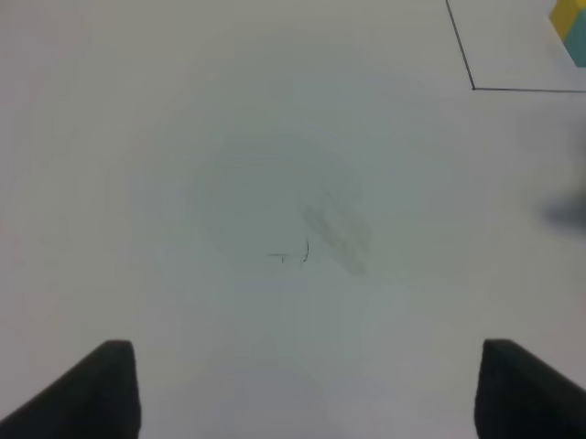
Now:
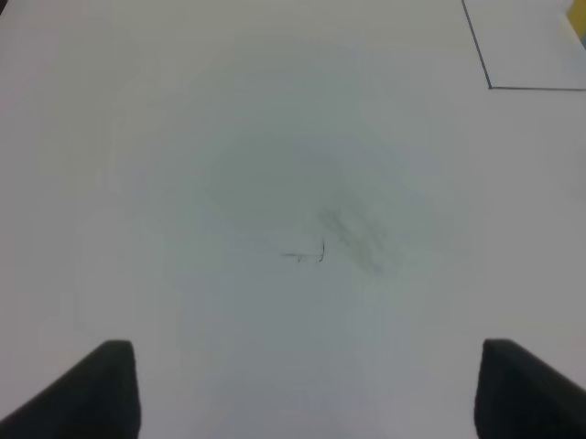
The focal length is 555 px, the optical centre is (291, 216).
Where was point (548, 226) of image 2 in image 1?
[529, 226]
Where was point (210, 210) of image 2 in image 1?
[193, 210]
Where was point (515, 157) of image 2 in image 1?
[498, 158]
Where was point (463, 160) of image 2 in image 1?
[447, 161]
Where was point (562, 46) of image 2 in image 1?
[545, 48]
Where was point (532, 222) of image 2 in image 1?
[514, 223]
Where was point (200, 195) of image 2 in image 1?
[184, 194]
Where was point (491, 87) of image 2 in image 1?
[474, 88]
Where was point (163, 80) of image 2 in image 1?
[147, 77]
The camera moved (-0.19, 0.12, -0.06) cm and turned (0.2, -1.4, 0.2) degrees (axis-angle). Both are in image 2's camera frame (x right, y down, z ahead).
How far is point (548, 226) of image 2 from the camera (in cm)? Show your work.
Same point in image 1: (529, 226)
Lens distortion: small
With the camera's turn undone = (529, 226) rotated by (-0.2, 1.4, -0.2) degrees = (545, 227)
Disparity in x = 545 - 548 = -3 px, too small to triangulate
Depth ≈ 41.9 cm
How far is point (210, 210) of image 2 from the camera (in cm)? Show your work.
Same point in image 1: (193, 210)
Lens distortion: small
With the camera's turn undone = (193, 210) rotated by (-0.2, 1.4, -0.2) degrees = (207, 212)
Disparity in x = 207 - 210 = -3 px, too small to triangulate
Depth ≈ 41.8 cm
